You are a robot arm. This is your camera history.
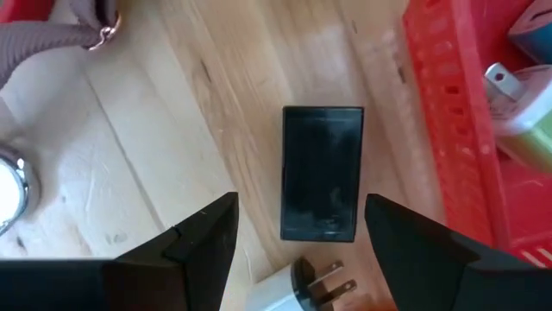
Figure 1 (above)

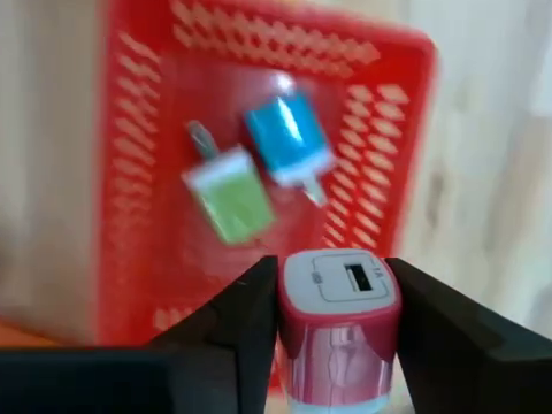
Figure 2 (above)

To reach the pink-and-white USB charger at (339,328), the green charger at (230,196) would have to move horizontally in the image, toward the right.
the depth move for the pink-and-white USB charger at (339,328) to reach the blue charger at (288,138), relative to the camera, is farther
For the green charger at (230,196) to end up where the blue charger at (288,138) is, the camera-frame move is 2.4 cm to the right, 2.4 cm up and 0.1 cm forward.
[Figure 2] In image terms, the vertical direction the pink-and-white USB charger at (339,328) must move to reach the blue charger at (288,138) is up.
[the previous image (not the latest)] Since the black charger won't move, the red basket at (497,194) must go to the left in the image to meet it.
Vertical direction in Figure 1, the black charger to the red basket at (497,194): down.
